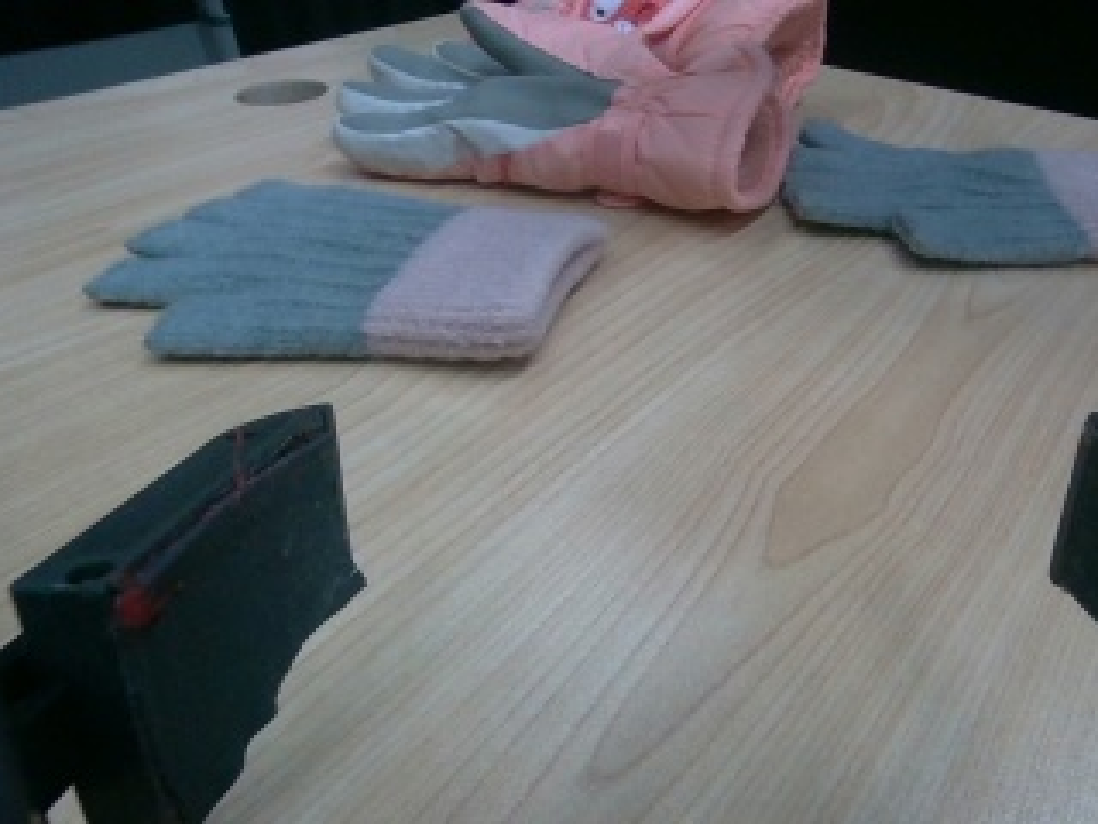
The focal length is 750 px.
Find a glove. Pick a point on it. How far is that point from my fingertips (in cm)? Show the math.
Where the fingertips would meet: pixel (694, 462), depth ≈ 11.4 cm
Glove: pixel (296, 269), depth ≈ 24.1 cm
Ahead = object depth − fingertip depth = 24.1 − 11.4 = 12.7 cm
Right of the fingertips ≈ -11.8 cm
Down from the fingertips ≈ -5.4 cm
Straight-line distance = √(ahead² + right² + down²) = √(12.7² + (-11.8)² + (-5.4)²) = 18.2 cm
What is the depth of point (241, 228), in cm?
26.5
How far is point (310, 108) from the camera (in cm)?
40.0
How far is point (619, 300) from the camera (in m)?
0.246
